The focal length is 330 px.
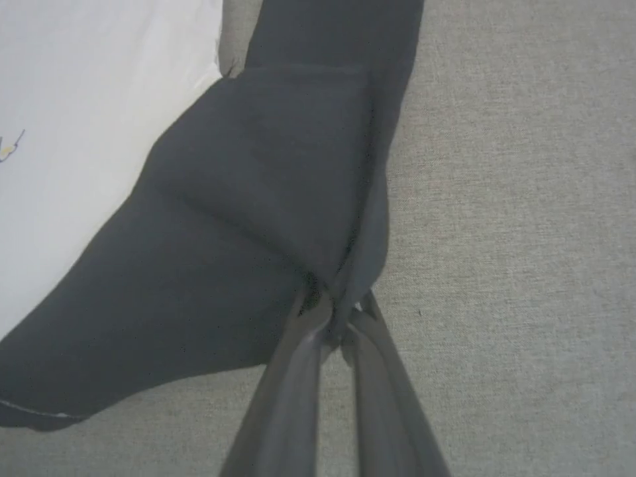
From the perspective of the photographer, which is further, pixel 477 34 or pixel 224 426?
pixel 477 34

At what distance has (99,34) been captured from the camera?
210 millimetres

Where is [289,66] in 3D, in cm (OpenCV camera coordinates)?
(-1.7, -10.2, 19.2)

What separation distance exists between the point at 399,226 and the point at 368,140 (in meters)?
0.051

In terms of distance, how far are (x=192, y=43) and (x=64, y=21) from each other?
0.101m

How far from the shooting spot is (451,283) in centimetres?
17.4

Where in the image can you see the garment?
(217, 218)

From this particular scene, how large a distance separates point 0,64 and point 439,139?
29.5cm

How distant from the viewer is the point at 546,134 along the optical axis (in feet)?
0.604

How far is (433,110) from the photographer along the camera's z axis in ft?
0.628

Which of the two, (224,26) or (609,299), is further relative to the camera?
(224,26)

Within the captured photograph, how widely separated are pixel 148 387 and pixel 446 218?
19.1 cm

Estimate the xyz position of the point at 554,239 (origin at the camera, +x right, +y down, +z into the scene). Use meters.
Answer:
(0.130, 0.001, 0.174)

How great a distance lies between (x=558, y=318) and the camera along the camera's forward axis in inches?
6.59

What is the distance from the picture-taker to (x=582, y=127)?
0.183 metres

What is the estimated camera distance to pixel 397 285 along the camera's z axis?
177 mm

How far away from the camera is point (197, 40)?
8.07 inches
